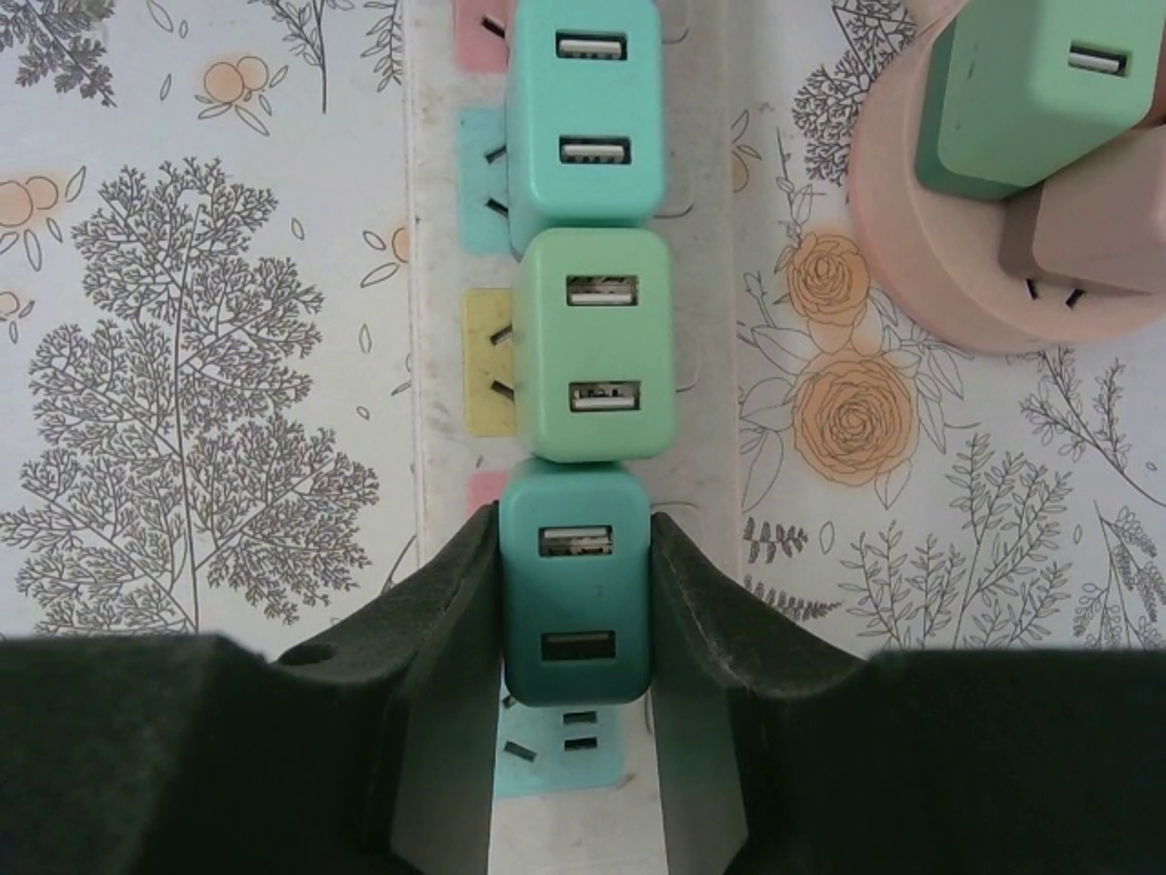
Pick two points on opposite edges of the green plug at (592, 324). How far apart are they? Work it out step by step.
Real size ≈ 4.0 cm
Opposite edges: (589, 229), (597, 462)
Apparent size = √((597 − 589)² + (462 − 229)²) = 233 px
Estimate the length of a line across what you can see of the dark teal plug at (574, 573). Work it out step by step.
Real size ≈ 4.0 cm
Opposite edges: (574, 465), (574, 704)
Apparent size = 704 − 465 = 239 px
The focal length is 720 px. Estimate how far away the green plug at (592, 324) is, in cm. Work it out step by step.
Depth = focal length × real size / apparent size = 720 × 4.0 / 233 = 12.4 cm
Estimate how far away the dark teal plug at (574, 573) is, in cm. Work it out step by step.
Depth = focal length × real size / apparent size = 720 × 4.0 / 239 = 12.1 cm
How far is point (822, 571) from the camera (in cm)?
21.0
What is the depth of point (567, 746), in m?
0.167
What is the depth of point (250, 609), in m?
0.186
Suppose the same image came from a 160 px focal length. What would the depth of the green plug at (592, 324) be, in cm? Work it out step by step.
Depth = focal length × real size / apparent size = 160 × 4.0 / 233 = 2.7 cm
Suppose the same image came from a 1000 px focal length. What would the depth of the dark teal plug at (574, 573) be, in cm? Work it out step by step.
Depth = focal length × real size / apparent size = 1000 × 4.0 / 239 = 16.7 cm
